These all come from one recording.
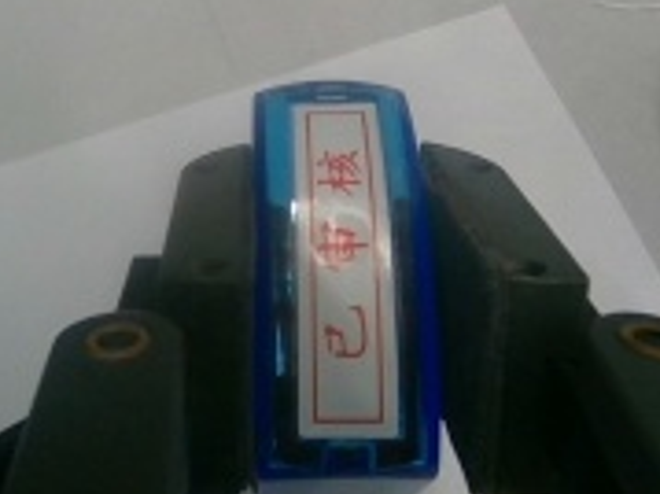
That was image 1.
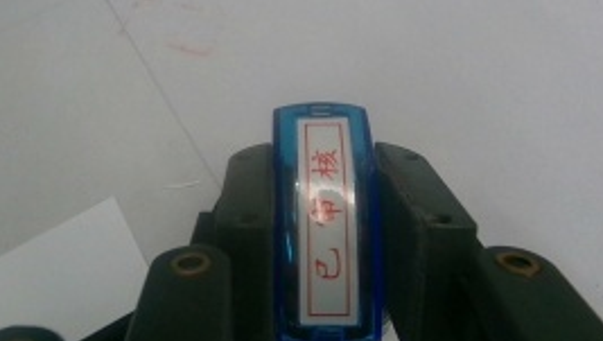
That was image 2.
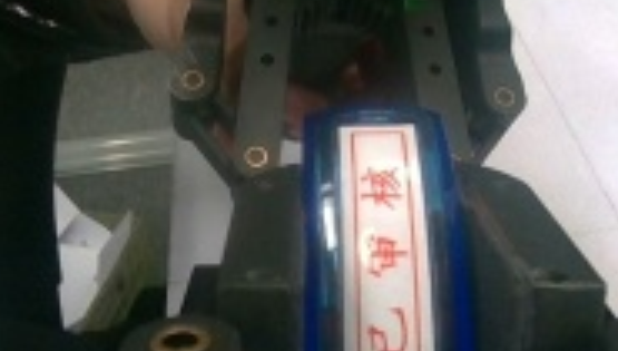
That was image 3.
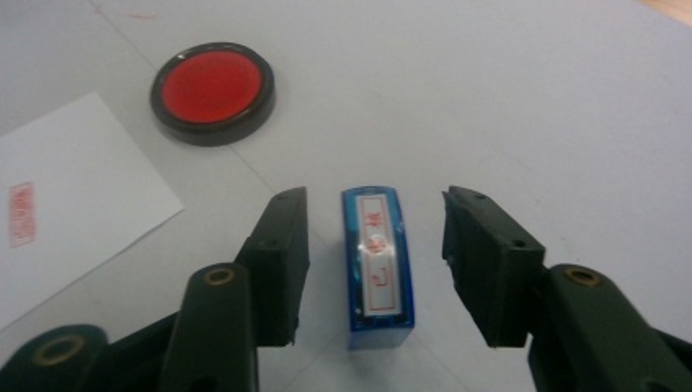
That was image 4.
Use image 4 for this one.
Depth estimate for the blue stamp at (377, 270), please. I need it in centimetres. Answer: 10.6 cm
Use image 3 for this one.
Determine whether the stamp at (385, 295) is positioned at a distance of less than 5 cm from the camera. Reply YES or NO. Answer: NO
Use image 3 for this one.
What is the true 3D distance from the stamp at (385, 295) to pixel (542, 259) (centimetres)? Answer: 1.8 cm
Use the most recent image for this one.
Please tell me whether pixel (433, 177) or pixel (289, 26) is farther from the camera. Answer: Pixel (289, 26)
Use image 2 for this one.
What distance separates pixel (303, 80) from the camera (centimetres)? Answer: 19.9 cm
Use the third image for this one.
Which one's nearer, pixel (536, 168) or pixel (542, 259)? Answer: Pixel (542, 259)
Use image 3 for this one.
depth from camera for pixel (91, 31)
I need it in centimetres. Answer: 27.6 cm
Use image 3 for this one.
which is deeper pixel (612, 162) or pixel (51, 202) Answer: Pixel (51, 202)
